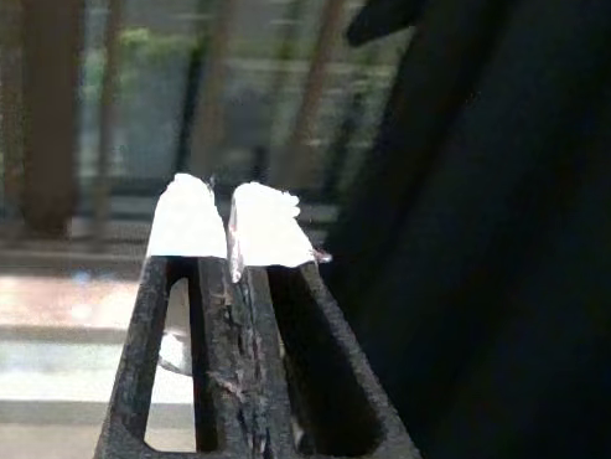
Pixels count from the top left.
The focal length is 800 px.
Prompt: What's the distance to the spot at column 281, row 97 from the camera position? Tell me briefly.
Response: Close to 1043 mm.

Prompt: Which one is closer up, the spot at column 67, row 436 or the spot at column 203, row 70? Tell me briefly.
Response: The spot at column 203, row 70, it seems.

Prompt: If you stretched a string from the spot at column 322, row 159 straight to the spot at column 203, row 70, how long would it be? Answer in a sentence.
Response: It comes to 216 mm.

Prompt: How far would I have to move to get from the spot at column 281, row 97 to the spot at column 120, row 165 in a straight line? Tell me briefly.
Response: Around 238 mm, point to point.

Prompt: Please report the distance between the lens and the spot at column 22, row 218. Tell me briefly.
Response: Around 1097 mm.

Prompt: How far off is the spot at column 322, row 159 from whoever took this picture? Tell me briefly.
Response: 1116 mm, roughly.

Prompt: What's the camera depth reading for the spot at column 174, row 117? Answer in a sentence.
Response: I'd estimate 1042 mm.

